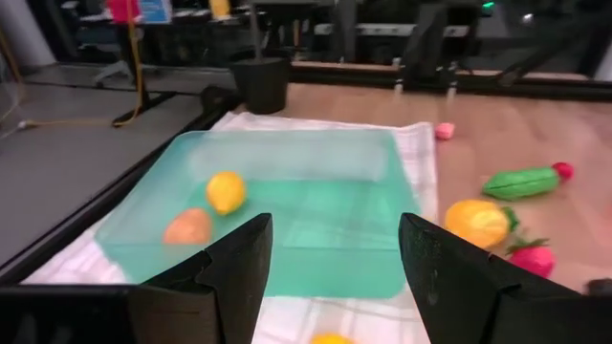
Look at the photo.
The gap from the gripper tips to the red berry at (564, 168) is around 15.6 in.
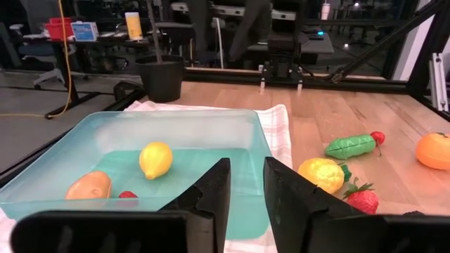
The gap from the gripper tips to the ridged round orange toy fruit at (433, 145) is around 14.3 in.
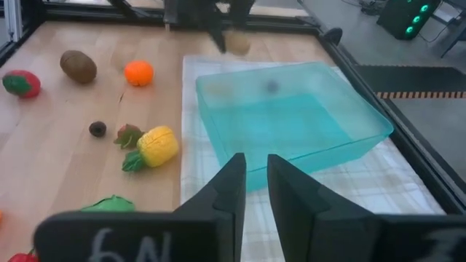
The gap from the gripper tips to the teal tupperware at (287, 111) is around 13.8 in.
